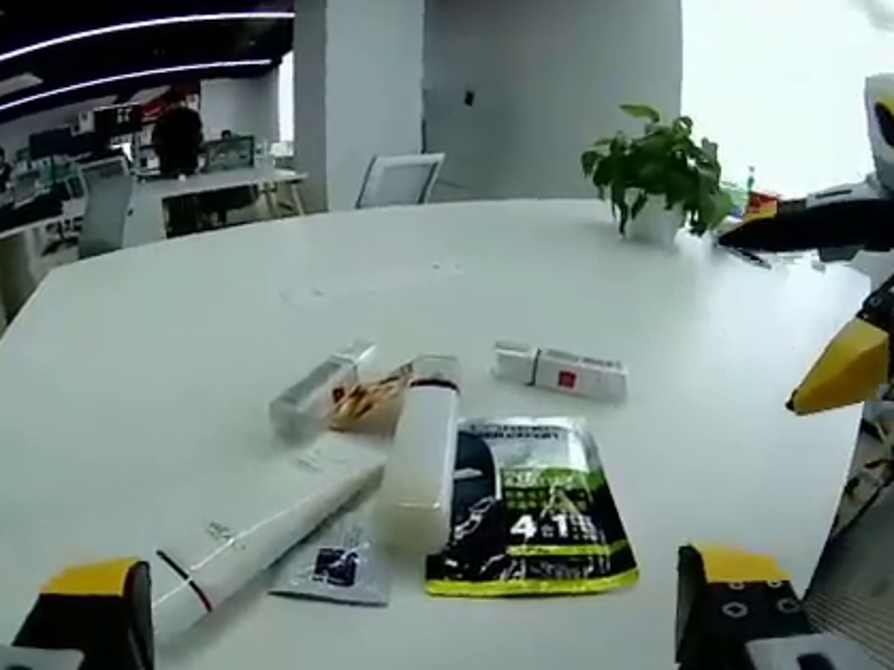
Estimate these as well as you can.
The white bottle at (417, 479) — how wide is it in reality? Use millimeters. 35 mm.
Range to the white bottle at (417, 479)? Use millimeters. 230 mm.
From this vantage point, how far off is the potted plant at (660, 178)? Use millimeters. 844 mm.
